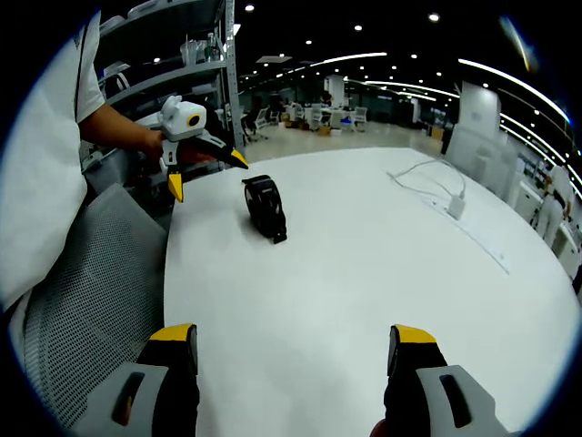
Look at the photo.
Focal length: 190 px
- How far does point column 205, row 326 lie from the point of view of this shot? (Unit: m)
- 0.190 m or so.
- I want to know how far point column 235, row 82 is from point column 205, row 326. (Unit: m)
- About 1.032 m apart.
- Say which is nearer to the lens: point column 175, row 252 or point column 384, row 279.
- Point column 384, row 279 is in front.
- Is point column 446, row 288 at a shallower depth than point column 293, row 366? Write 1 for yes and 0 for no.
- 0
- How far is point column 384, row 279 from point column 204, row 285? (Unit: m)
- roughly 0.246 m
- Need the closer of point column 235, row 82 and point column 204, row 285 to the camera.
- It's point column 204, row 285.
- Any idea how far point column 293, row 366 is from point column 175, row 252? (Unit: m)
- 0.257 m or so.
